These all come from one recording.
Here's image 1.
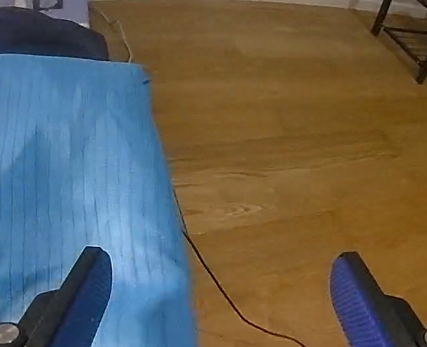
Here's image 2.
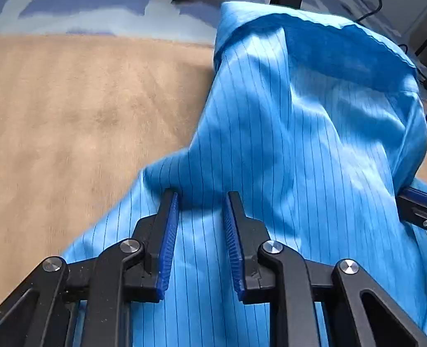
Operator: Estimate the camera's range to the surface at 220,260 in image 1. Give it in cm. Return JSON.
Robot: {"estimate_cm": 74.8}
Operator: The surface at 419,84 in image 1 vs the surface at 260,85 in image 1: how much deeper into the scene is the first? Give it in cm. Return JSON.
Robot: {"estimate_cm": 20.4}
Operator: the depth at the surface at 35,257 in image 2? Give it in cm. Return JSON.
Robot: {"estimate_cm": 8.1}
